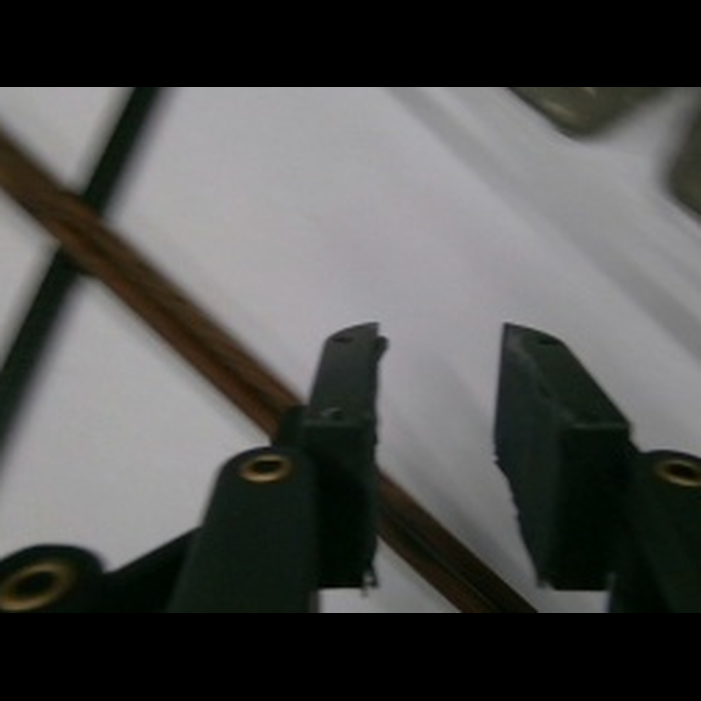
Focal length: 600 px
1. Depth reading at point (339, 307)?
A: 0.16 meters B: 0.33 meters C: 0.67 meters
A: 0.16 meters
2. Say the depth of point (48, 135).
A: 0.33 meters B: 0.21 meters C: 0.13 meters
B: 0.21 meters
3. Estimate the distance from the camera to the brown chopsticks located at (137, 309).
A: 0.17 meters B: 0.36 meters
A: 0.17 meters
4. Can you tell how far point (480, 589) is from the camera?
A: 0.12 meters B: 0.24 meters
A: 0.12 meters
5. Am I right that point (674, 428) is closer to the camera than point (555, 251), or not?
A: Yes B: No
A: Yes
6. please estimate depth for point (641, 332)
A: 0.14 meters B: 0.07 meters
A: 0.14 meters
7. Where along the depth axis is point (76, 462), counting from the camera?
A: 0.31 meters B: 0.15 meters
B: 0.15 meters
